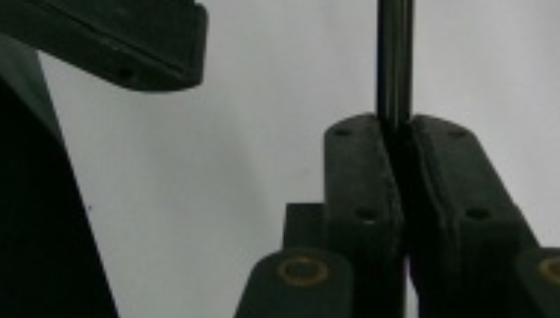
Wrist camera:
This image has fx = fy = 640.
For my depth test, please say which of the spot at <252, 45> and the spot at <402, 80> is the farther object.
It would be the spot at <252, 45>.
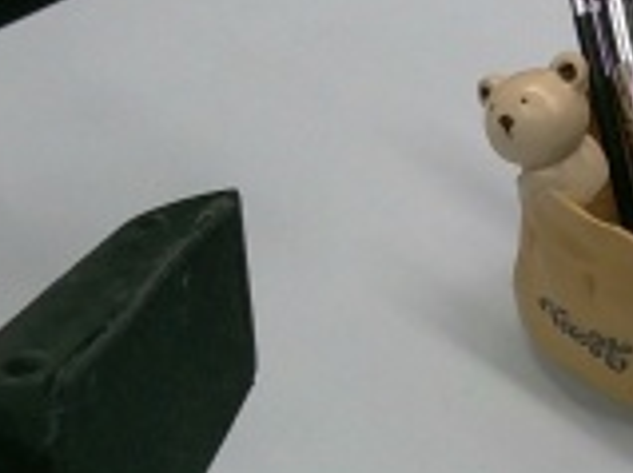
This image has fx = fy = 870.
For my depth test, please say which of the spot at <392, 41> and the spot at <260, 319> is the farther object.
It would be the spot at <392, 41>.
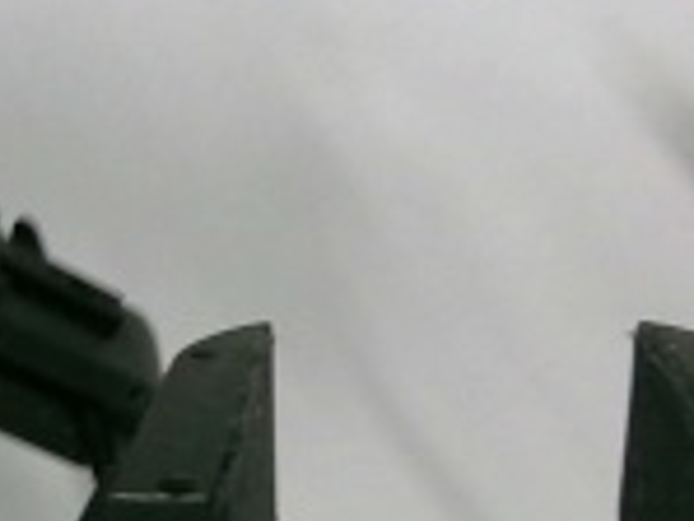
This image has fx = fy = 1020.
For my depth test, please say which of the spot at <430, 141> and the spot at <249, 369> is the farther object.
It would be the spot at <430, 141>.
